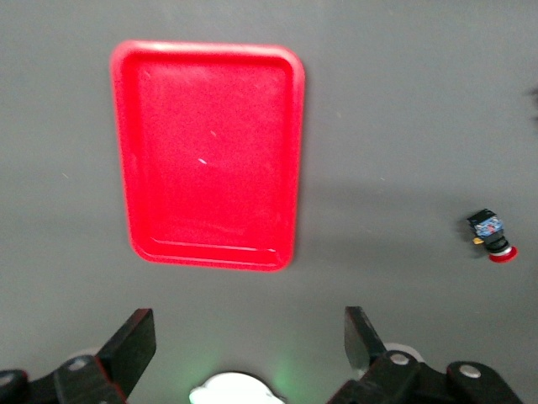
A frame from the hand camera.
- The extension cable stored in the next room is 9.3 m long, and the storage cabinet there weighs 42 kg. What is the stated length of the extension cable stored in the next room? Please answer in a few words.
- 9.3 m long
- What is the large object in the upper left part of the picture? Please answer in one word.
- Tray
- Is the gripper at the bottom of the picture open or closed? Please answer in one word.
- Open
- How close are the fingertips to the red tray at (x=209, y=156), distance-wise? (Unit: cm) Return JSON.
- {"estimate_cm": 37.3}
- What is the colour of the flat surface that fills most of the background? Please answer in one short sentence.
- The surface is grey.
